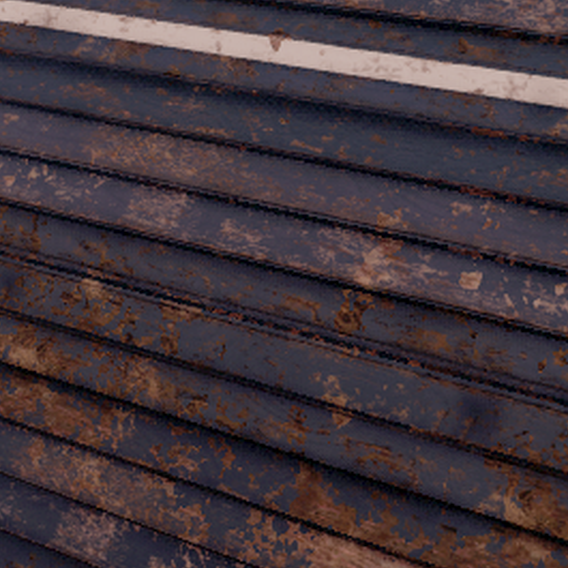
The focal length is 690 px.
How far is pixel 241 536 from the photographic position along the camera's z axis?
2.75 meters

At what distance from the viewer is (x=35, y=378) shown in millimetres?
3131

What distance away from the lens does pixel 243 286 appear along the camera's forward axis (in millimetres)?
2718

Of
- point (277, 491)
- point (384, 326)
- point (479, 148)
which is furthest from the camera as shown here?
point (277, 491)

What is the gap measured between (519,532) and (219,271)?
143cm

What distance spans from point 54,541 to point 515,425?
191 centimetres

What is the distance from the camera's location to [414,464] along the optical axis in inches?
96.5

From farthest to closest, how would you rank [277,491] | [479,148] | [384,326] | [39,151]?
1. [39,151]
2. [277,491]
3. [384,326]
4. [479,148]

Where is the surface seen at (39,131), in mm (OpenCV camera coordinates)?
(-1003, -667, 3081)

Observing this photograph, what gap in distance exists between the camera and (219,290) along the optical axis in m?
2.76

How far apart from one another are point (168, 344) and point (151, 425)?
33 centimetres

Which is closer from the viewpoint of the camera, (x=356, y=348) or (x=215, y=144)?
(x=356, y=348)

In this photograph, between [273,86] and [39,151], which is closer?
[273,86]

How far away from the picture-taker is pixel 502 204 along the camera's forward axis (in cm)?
228

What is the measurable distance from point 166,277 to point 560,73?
5.56ft

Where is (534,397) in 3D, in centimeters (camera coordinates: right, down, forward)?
(85, 38, 226)

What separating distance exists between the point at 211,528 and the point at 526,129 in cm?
187

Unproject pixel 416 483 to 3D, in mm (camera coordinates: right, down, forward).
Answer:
(479, 678, 2446)

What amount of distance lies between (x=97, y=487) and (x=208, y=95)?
160cm

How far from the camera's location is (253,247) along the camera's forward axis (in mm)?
2675

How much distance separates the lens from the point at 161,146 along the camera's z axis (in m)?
2.84

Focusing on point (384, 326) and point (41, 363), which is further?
point (41, 363)

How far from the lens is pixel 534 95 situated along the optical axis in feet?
7.20
